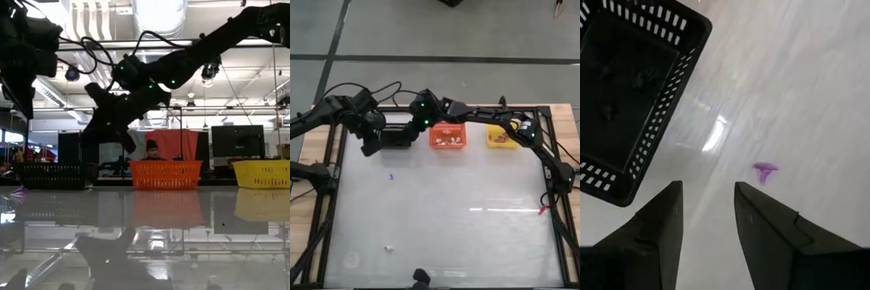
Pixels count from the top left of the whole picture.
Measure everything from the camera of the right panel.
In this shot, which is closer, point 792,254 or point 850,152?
point 792,254

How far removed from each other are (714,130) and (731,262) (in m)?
0.134

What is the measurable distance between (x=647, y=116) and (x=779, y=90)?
0.446ft

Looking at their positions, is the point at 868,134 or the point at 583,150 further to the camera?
the point at 868,134

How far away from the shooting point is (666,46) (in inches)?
9.27

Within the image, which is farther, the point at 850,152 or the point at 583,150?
the point at 850,152

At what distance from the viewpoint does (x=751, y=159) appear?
26.9cm

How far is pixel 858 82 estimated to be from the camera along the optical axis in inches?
11.93

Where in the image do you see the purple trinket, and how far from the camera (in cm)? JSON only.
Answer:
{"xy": [766, 170], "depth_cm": 27.4}

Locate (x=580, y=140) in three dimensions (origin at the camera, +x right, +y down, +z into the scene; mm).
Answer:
(-129, -4, 216)

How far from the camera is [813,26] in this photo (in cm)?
28.6

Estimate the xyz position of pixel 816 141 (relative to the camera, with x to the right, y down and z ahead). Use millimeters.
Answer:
(94, -4, 290)

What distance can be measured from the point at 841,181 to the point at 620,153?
232mm

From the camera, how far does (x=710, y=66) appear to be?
0.837 feet

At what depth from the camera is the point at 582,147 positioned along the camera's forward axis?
217 mm

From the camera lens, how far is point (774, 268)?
72 millimetres

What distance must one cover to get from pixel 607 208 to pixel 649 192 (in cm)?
4.1

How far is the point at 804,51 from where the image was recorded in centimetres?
28.4
